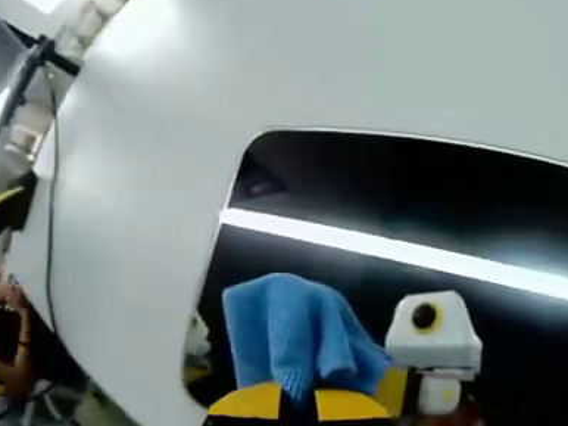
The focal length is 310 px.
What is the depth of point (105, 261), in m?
0.225
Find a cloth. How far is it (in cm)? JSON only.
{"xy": [297, 336], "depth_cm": 10.7}
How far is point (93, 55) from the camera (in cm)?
41.8
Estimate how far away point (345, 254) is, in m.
0.137
